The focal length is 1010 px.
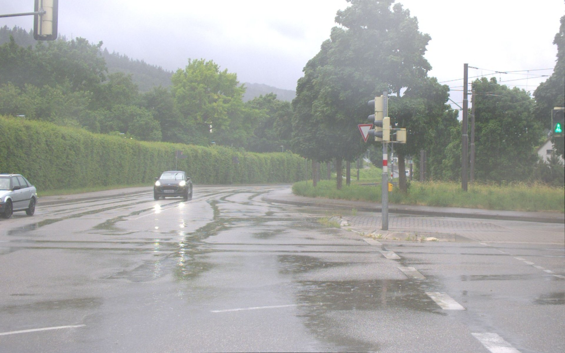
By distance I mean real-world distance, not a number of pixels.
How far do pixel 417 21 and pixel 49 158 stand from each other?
23.8m

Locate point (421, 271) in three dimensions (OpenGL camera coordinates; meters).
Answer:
(2.07, -1.44, -14.79)

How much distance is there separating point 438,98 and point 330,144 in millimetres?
10689

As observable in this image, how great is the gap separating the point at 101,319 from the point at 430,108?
32759 millimetres

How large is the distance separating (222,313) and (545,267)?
6.87 meters

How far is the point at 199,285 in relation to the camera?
12843 millimetres

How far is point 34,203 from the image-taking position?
32.6 metres

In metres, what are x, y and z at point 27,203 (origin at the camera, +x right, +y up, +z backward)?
(-8.04, -0.96, -32.06)

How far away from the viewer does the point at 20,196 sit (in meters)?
31.3

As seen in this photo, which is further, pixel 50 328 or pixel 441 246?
pixel 441 246

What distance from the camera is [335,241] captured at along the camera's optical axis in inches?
805

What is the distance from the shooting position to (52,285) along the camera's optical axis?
42.4 feet

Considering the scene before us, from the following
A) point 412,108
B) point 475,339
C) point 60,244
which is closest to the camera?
point 475,339

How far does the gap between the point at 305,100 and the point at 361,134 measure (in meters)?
12.3

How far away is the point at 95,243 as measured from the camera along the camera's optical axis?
19497 millimetres

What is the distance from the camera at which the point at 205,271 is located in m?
14.3

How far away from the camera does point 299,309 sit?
1087cm

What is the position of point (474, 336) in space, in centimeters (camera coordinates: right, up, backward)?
(176, -147, -915)

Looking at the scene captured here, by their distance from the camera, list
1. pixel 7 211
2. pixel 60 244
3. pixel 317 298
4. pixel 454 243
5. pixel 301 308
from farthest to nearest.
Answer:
pixel 7 211
pixel 454 243
pixel 60 244
pixel 317 298
pixel 301 308

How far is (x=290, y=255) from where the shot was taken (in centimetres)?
1759

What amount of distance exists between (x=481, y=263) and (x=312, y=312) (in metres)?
6.23

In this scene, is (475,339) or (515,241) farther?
(515,241)
